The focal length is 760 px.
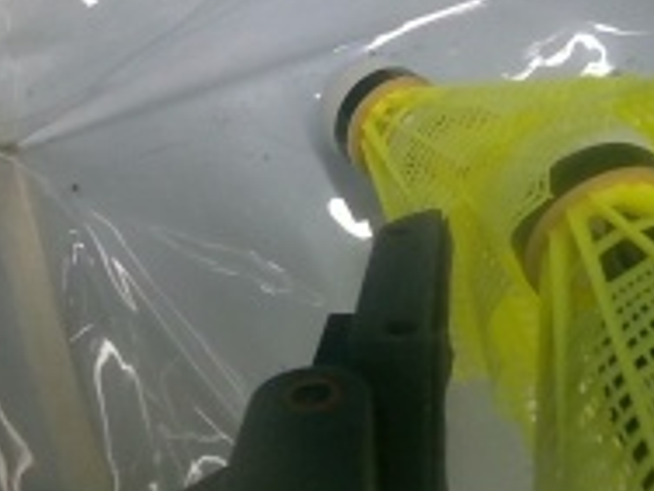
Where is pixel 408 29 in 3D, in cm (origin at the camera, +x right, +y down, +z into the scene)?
(2.3, -6.0, 20.7)

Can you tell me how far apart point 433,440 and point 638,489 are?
2.0 centimetres

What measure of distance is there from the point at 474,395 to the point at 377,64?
0.301 ft

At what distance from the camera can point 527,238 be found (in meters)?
0.101

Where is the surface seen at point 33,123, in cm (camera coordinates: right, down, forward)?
(-7.5, -3.2, 21.2)

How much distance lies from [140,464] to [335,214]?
7.4 cm

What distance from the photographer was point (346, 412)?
6.8cm

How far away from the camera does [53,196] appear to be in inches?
8.08

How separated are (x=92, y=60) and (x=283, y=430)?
0.173 metres

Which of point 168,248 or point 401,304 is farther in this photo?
point 168,248

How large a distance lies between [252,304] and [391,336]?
11.5 cm

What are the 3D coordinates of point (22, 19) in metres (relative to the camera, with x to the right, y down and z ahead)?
(-0.082, -0.063, 0.223)

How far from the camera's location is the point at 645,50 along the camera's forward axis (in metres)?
0.196

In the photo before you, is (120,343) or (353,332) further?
(120,343)

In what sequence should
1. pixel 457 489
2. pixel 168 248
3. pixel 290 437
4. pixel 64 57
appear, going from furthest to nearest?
pixel 64 57 → pixel 168 248 → pixel 457 489 → pixel 290 437

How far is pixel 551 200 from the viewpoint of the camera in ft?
0.327

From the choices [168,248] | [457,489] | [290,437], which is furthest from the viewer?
[168,248]

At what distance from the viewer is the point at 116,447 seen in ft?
0.602

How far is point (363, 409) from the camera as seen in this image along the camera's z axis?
68mm

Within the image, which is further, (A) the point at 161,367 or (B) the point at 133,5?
(B) the point at 133,5

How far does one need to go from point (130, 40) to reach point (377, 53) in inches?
2.66

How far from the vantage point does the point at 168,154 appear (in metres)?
0.205

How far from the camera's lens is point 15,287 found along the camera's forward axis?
0.200 metres
